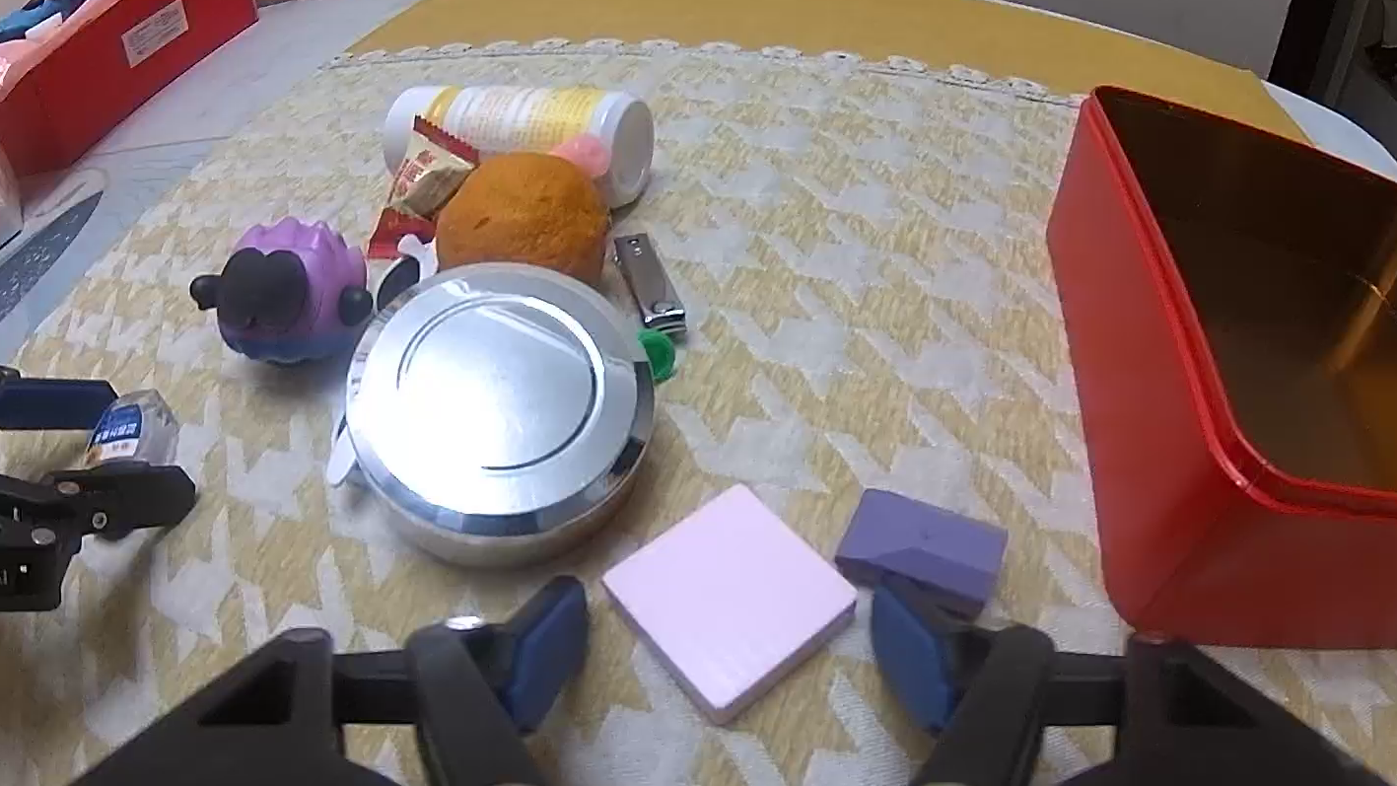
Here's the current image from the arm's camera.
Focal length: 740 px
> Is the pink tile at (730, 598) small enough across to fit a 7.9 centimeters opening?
yes
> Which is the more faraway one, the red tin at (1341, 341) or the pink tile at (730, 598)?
red tin
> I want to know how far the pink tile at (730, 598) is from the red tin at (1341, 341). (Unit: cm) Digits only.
26.9
